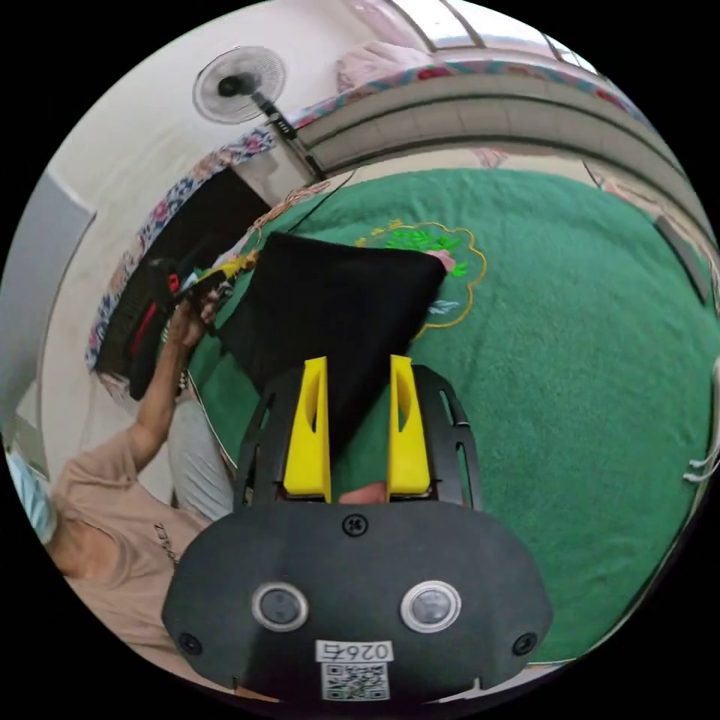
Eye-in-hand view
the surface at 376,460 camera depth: 24.0 cm.
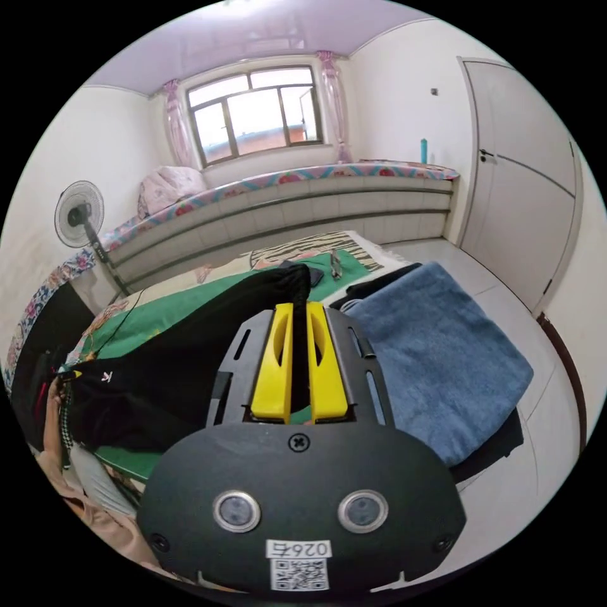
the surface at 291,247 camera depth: 102.0 cm.
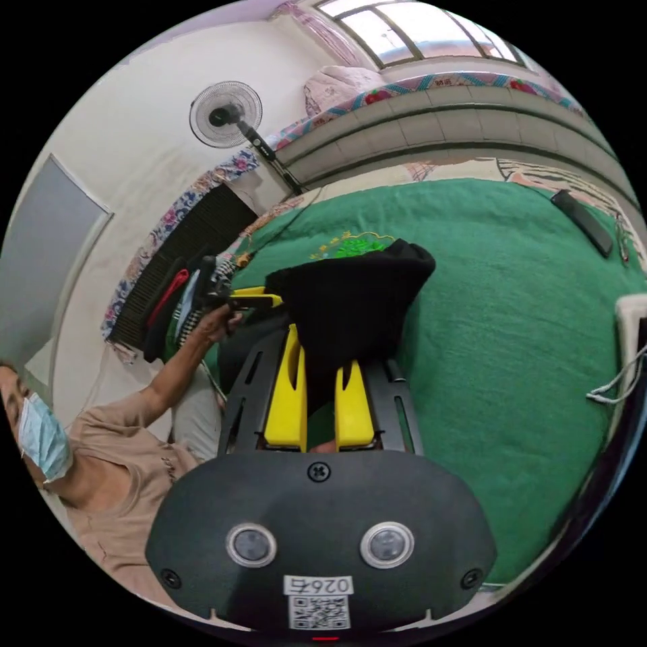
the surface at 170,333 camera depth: 78.0 cm.
